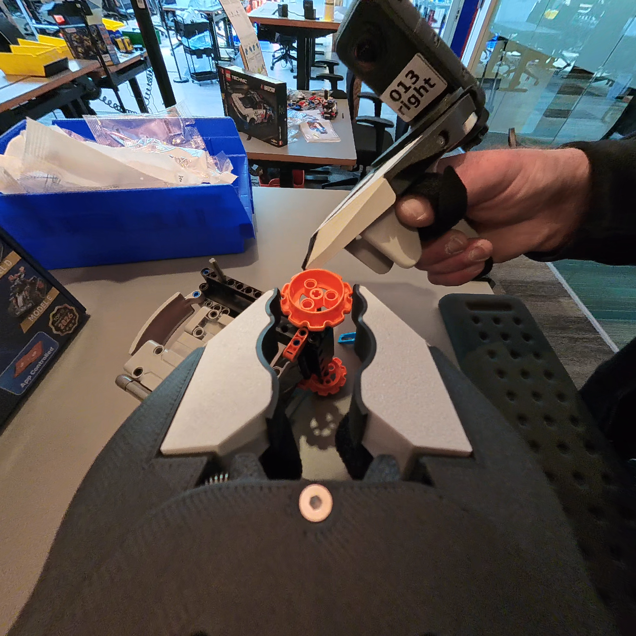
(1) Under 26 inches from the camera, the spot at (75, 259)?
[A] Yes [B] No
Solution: A
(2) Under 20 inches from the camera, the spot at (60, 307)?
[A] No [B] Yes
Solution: B
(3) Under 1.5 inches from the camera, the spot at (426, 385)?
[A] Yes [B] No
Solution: B
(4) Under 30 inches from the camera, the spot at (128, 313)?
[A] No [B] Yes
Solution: B
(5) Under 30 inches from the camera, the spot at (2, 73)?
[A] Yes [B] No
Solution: B
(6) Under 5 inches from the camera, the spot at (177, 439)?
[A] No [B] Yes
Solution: B
